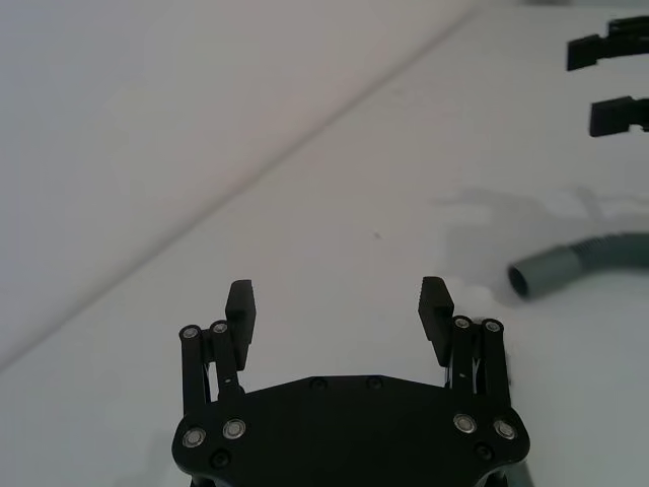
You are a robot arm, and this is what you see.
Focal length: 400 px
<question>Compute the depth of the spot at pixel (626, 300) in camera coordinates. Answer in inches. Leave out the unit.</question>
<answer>10.8</answer>
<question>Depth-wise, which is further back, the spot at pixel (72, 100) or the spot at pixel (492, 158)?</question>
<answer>spot at pixel (492, 158)</answer>
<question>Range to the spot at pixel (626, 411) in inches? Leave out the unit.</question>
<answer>8.5</answer>
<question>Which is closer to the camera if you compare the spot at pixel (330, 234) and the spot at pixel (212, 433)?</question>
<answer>spot at pixel (212, 433)</answer>
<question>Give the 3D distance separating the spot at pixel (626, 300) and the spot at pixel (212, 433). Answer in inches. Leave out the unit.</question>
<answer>11.7</answer>
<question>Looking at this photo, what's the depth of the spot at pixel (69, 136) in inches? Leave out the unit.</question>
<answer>11.8</answer>
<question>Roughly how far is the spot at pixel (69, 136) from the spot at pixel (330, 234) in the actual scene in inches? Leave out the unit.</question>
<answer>8.4</answer>
